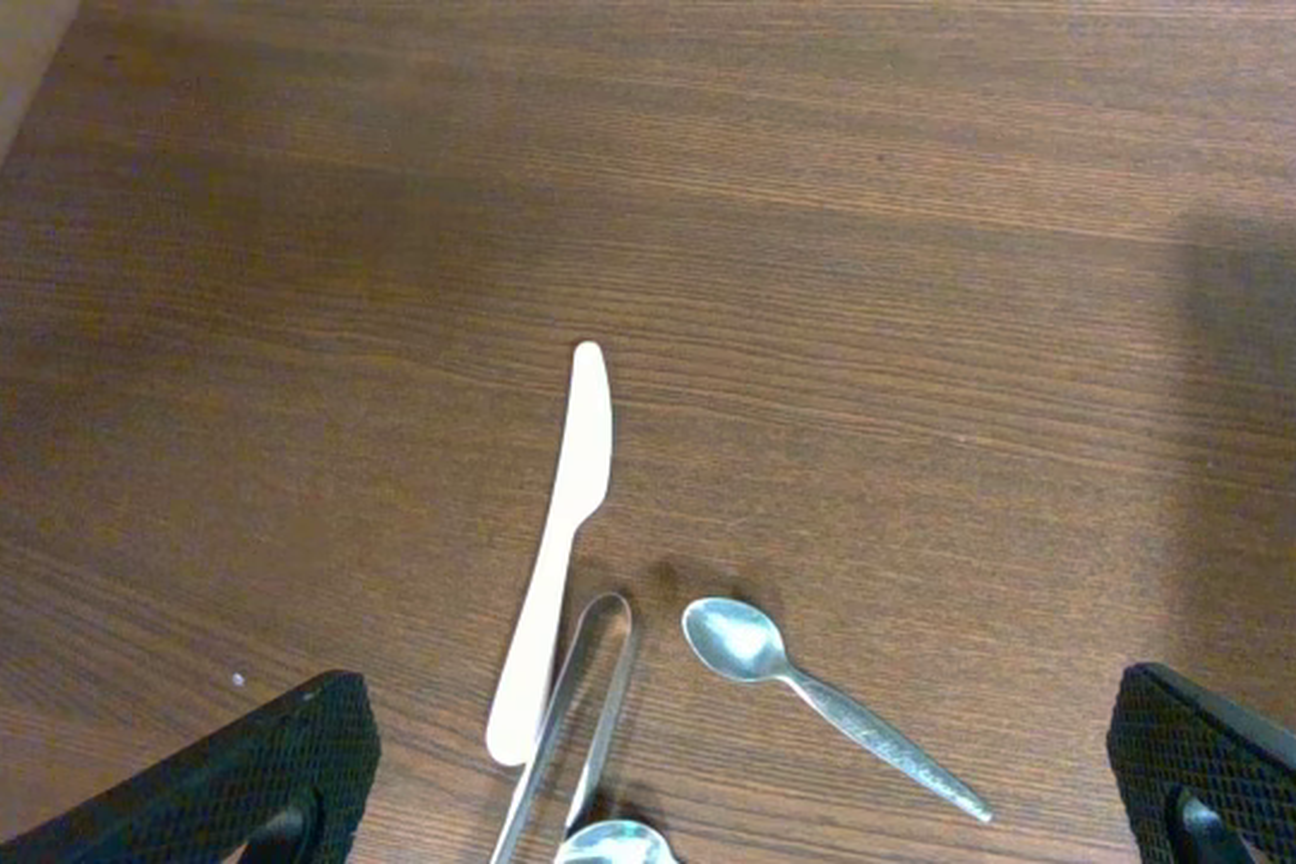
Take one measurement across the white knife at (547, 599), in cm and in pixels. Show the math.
Real span: about 17.2 cm
Edges: (509, 763), (604, 361)
Span in pixels = sqrt((604 - 509)^2 + (763 - 361)^2) = 413 px
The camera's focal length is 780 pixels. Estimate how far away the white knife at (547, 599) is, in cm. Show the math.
Depth = focal length * real span / span in pixels = 780 * 17.2 / 413 = 32.5 cm
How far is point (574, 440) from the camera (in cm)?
34.2
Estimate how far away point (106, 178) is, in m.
0.42
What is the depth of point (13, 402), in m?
0.39
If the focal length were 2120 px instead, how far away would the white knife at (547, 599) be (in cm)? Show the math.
Depth = focal length * real span / span in pixels = 2120 * 17.2 / 413 = 88.3 cm
